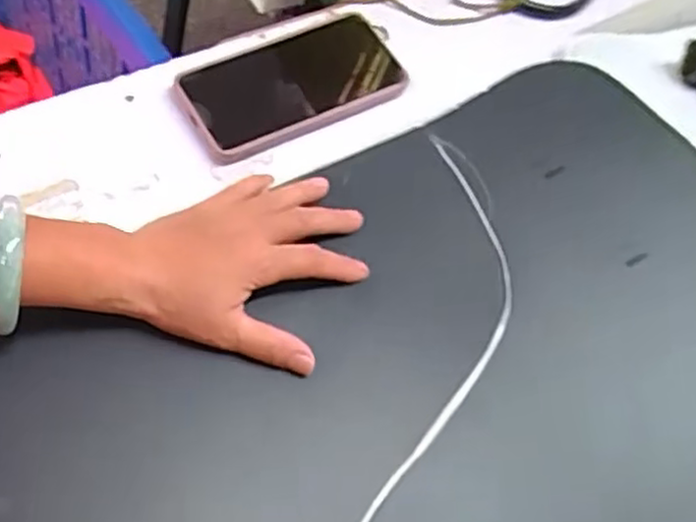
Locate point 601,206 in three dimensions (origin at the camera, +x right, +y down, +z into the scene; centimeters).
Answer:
(16.1, -3.3, 51.6)

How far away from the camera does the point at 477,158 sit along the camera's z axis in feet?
1.738

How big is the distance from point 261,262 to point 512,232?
0.188 meters

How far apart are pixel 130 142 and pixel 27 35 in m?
0.866

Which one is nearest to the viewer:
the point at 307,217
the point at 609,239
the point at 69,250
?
the point at 69,250

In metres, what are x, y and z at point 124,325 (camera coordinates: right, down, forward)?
(-0.132, 0.038, 0.399)

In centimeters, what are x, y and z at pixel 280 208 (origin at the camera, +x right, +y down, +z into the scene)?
(-4.4, -3.2, 44.6)

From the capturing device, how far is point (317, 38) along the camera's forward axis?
21.89 inches

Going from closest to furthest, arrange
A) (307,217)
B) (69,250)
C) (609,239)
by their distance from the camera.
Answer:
(69,250) → (307,217) → (609,239)

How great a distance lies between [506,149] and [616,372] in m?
0.167

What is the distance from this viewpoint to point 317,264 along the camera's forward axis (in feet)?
1.414

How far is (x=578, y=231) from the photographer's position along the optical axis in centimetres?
51.2

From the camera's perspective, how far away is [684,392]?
46.5 centimetres

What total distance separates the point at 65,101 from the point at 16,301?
7.63 inches

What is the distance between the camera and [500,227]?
51.6 centimetres

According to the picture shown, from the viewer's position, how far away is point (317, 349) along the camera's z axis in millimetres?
429

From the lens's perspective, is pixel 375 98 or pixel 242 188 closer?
pixel 242 188

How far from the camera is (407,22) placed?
60.8cm

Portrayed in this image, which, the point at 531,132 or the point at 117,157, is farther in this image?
the point at 531,132

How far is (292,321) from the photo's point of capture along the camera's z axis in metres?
0.438

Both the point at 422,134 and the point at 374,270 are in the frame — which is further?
the point at 422,134

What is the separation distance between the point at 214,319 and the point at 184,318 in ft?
0.057

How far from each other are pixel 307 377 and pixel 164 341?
8.8cm
